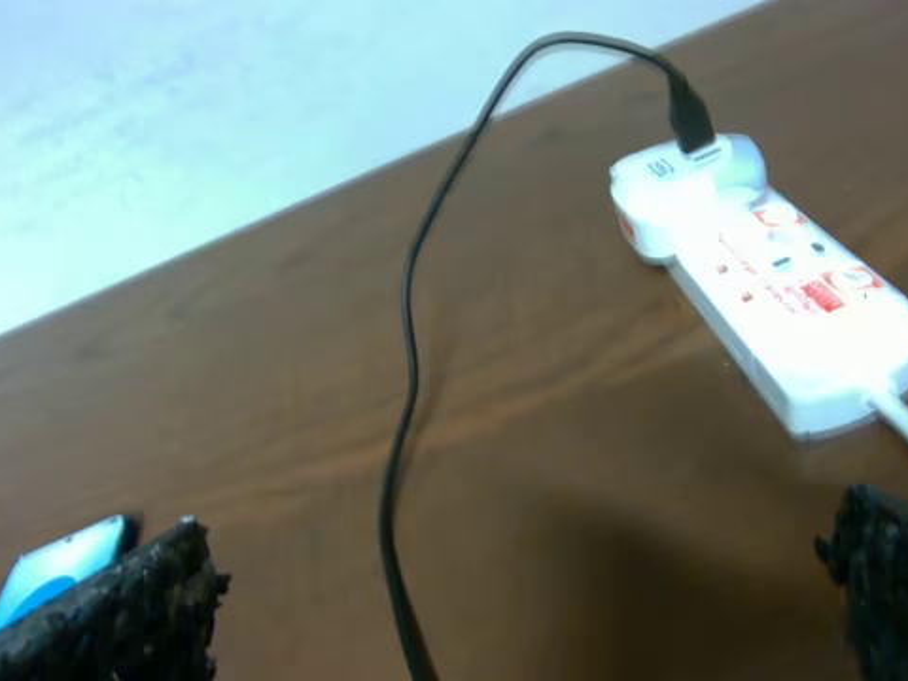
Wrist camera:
the phone forward distance from tips along the approach axis	16.7 cm
left-right and up-down from the tool axis to the phone	23.9 cm to the left, 17.2 cm down
